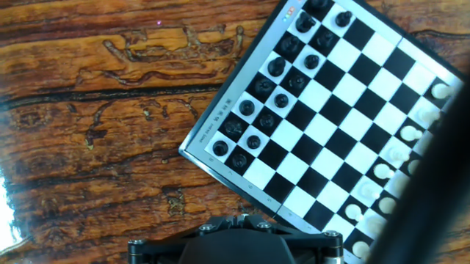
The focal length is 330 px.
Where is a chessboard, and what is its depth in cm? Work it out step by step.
Location: (311, 136)
Edge pixels: (266, 213), (395, 25)
Apparent span = √((395 - 266)² + (213 - 25)²) = 228 px
Physical span ≈ 21.1 cm
Depth = focal length · physical span / apparent span = 330 · 21.1 / 228 = 30.5 cm
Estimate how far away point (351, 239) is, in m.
0.316
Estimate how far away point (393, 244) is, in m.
0.316
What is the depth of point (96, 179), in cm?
33.0
